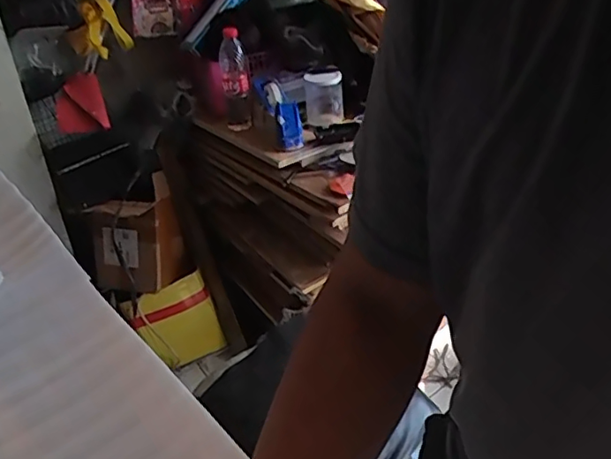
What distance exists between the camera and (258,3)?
1.303 metres

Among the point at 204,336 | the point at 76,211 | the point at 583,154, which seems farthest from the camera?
the point at 204,336

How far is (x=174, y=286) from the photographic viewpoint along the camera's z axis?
147.4cm

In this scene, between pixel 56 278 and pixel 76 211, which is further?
pixel 76 211

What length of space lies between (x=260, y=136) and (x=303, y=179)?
7.89 inches

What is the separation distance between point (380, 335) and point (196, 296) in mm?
1219

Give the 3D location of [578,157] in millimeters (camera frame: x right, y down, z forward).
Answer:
(98, -26, 202)

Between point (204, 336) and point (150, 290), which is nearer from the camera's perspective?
point (150, 290)

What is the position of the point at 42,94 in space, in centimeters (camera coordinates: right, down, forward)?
(-60.5, -31.2, 129.0)

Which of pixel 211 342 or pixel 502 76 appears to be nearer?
pixel 502 76

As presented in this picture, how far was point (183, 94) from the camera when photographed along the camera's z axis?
4.316ft

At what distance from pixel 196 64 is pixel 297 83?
0.772 feet

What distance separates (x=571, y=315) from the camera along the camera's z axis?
22.3 cm

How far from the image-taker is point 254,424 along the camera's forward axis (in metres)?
0.941

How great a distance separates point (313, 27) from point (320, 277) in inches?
22.90

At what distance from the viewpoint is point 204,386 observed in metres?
1.001

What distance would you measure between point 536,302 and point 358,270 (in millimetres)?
180

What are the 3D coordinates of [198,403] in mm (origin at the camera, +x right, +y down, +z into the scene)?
(-112, 182, 585)

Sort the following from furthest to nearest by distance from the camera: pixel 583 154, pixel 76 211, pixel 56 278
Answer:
pixel 76 211 > pixel 56 278 > pixel 583 154

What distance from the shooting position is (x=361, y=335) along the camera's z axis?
1.321 ft

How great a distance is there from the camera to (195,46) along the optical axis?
4.223 ft

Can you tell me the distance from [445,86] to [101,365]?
1.706 feet

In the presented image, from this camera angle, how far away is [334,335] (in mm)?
404
